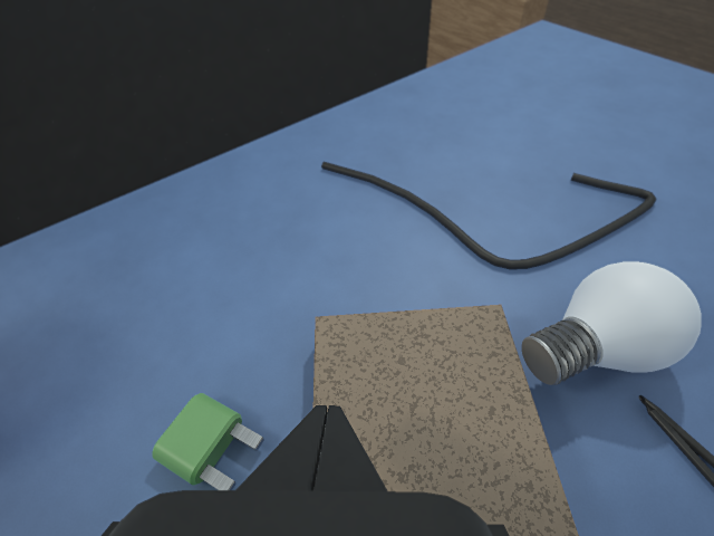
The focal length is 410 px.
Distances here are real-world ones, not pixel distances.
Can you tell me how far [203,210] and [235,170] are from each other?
54 millimetres

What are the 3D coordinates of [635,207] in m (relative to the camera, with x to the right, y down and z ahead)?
(0.207, -0.045, 0.307)

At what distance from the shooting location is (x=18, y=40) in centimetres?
40.9

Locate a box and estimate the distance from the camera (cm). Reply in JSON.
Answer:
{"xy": [444, 411], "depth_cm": 19.0}

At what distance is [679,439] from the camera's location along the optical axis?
0.644ft

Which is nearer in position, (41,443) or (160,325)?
(41,443)

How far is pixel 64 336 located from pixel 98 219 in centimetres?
11.0

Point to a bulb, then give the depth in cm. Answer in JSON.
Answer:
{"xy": [618, 325], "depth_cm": 19.1}

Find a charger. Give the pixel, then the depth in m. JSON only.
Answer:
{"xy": [202, 441], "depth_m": 0.196}

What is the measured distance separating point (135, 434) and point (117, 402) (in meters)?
0.024

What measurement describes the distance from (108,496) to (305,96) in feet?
1.932

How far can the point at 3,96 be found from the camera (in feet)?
1.403

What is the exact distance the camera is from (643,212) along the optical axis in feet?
0.971

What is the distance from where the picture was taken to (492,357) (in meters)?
0.206

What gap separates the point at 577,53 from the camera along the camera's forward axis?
0.476 metres

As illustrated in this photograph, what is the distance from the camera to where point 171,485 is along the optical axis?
198 mm

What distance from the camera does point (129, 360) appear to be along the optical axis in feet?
0.798

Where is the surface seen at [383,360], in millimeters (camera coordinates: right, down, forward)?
(13, 47, 208)

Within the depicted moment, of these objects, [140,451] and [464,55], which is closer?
[140,451]

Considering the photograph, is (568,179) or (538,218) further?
(568,179)
